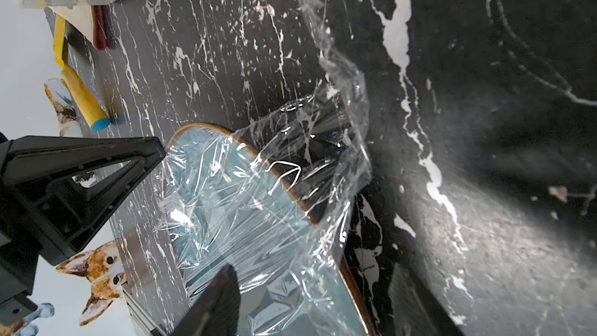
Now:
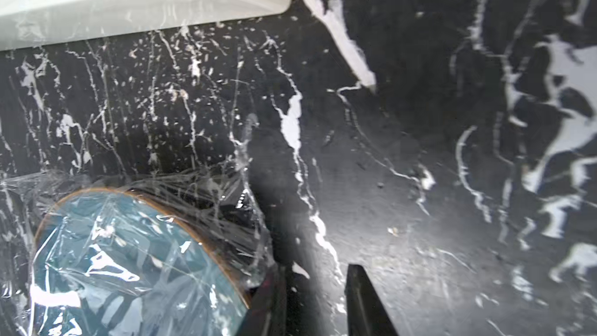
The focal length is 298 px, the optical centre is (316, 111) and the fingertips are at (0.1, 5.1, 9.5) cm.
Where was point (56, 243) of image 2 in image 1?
[179, 172]
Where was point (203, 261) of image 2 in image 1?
[289, 204]
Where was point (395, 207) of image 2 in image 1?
[568, 154]
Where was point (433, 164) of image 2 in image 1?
out of view
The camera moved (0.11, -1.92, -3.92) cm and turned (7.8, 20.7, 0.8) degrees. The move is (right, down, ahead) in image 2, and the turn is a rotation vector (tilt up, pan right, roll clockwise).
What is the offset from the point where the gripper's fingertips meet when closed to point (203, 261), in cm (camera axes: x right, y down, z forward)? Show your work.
Same point in image 1: (289, 204)
Lens distortion: small
Corrected for the turn = (289, 204) rotated by (-7.8, -20.7, -0.8) degrees = (168, 266)
Parallax in x = 168 - 203 = -35 px
Pixels from centre = 168 - 316 = -148 px
Depth = (focal length * move right - pixels from centre * move ahead) / parallax = (298 * 0.11 - (-148) * (-3.92)) / (-35) = (32.78 - 580.16) / (-35) = -547.38 / (-35) = 15.6 cm
Right of the camera ≈ -5.9 cm
Down from the camera ≈ 7.3 cm
Offset = (right, down, depth) - fingertips = (-5.9, 7.3, 15.6) - (0.1, 5.1, 9.5) = (-6.0, 2.2, 6.1) cm
Would closing now pinch that exact spot? no
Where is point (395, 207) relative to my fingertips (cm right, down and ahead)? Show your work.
Same point in image 1: (568, 154)
Lens distortion: small
Corrected for the turn = (568, 154) rotated by (-7.8, -20.7, -0.8) degrees = (426, 182)
Parallax in x = 426 - 395 = 31 px
Pixels from centre = 426 - 316 = 110 px
Depth = (focal length * move right - pixels from centre * move ahead) / parallax = (298 * 0.11 - 110 * (-3.92)) / 31 = (32.78 - (-431.2)) / 31 = 463.98 / 31 = 15.0 cm
Right of the camera ≈ 4.0 cm
Down from the camera ≈ 4.5 cm
Offset = (right, down, depth) - fingertips = (4.0, 4.5, 15.0) - (0.1, 5.1, 9.5) = (3.9, -0.6, 5.5) cm
Would closing now pinch that exact spot? no
